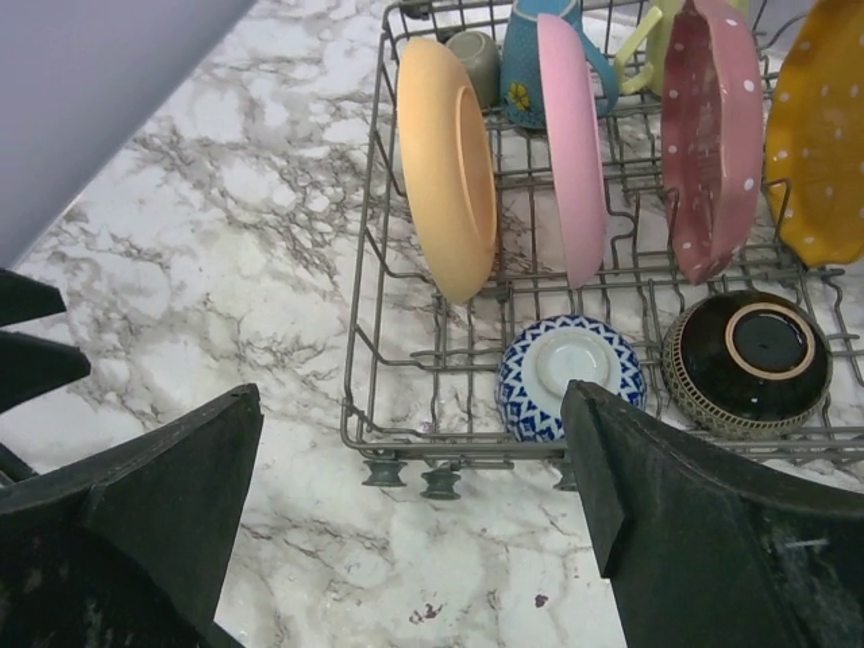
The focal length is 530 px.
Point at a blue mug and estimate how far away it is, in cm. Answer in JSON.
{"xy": [520, 57], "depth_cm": 47.4}
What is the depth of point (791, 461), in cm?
37.7
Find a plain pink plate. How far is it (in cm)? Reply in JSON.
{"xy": [569, 93], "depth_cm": 30.8}
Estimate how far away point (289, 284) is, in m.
0.52
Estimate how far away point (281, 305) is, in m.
0.51
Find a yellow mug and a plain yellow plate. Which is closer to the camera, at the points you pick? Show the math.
Yellow mug: at (655, 27), depth ≈ 46.8 cm
Plain yellow plate: at (442, 127), depth ≈ 33.1 cm
Comparison: 33.1 < 46.8
Answer: plain yellow plate
